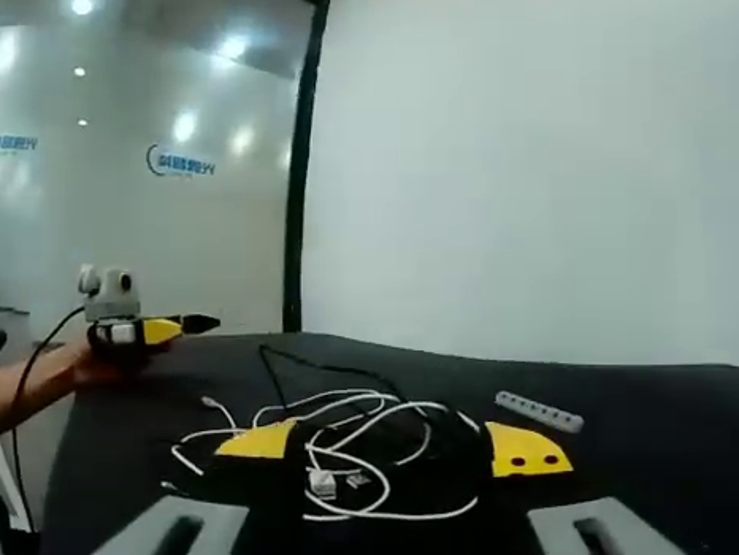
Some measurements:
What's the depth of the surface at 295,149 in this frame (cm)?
roughly 118.9 cm
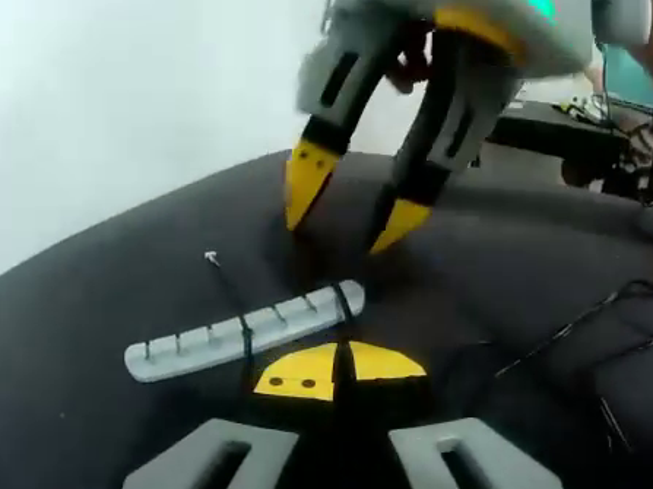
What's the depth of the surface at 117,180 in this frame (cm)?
roughly 29.5 cm
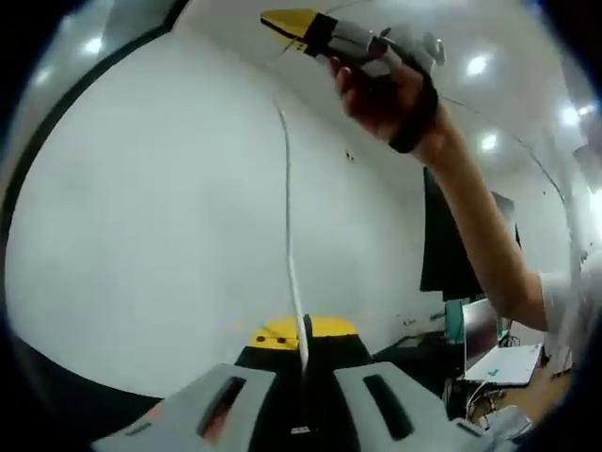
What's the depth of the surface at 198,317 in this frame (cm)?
roughly 49.6 cm
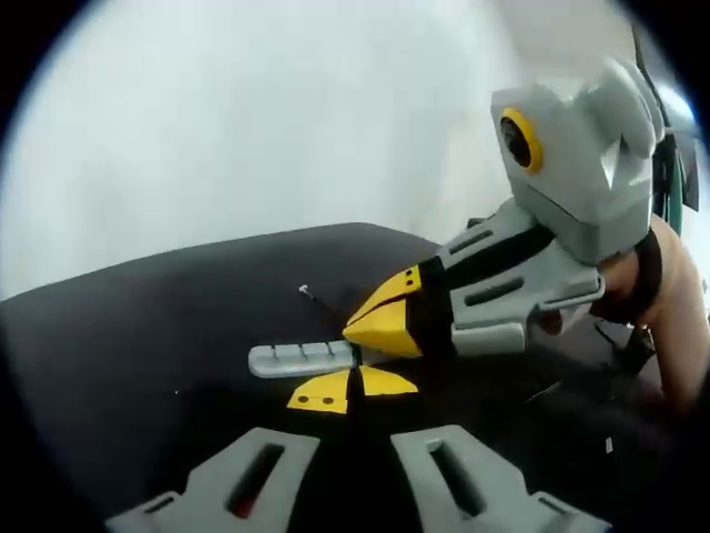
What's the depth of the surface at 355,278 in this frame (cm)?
roughly 25.1 cm
